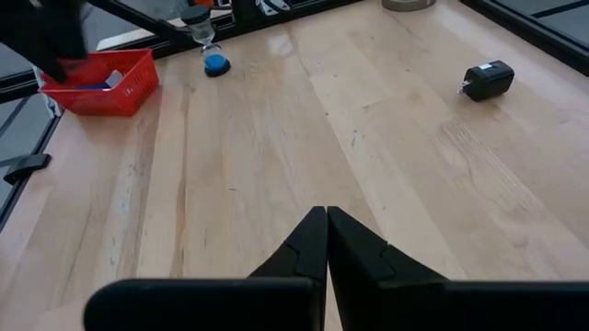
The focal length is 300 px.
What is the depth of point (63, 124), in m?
0.49
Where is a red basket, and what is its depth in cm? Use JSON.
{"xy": [115, 101], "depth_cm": 44.9}
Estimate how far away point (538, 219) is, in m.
0.25
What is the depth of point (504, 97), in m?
0.35
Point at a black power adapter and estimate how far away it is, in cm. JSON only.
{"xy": [488, 82], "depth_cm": 33.2}
